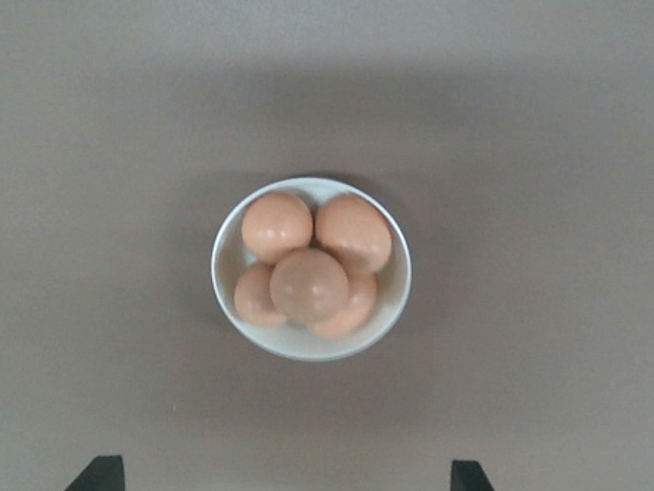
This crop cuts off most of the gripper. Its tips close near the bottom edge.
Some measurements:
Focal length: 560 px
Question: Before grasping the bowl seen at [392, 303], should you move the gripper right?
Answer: Yes

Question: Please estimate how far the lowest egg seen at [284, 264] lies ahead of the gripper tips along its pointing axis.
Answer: 14.7 centimeters

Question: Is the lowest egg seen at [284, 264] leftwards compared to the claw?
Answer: Yes

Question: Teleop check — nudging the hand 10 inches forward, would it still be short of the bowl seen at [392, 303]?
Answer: No

